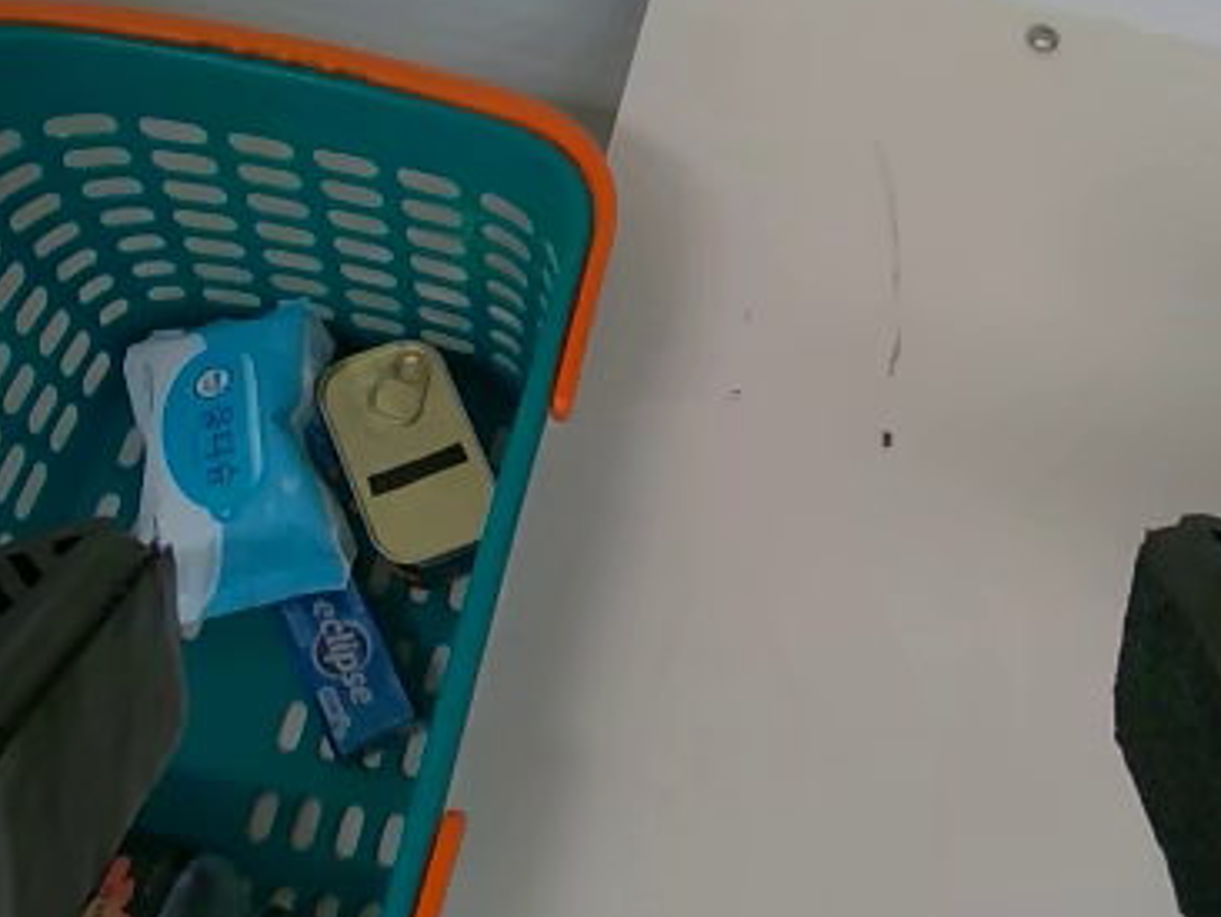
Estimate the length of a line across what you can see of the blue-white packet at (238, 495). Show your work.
Real size ≈ 12.7 cm
Endpoints: (221, 321), (250, 606)
Size in pixels = sqrt((250 - 221)^2 + (606 - 321)^2) = 286 px
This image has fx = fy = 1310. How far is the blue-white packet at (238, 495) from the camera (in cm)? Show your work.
Depth = focal length * real size / size in pixels = 1310 * 12.7 / 286 = 58.2 cm
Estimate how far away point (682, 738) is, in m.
0.43
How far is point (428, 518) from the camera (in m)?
0.55
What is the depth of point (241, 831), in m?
0.54
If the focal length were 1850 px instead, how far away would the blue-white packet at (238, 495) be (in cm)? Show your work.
Depth = focal length * real size / size in pixels = 1850 * 12.7 / 286 = 82.2 cm
